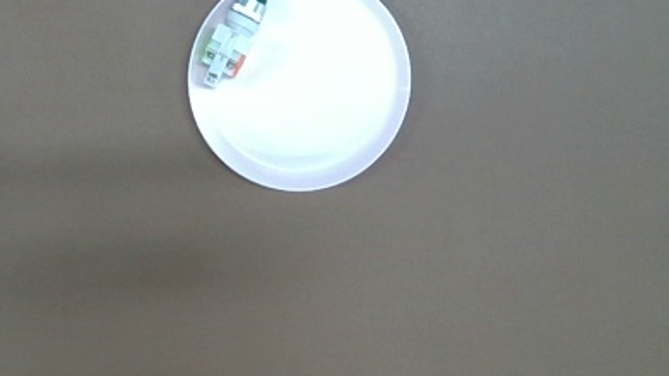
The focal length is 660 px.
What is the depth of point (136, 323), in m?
0.596
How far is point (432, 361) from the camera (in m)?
0.592
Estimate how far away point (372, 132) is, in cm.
56.5
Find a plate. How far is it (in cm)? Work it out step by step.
Pixel: (313, 106)
Edges: (189, 79), (409, 79)
Span in the image = 409 - 189 = 220 px
Actual span ≈ 18.4 cm
Depth = focal length * actual span / span in the image = 660 * 18.4 / 220 = 55.2 cm
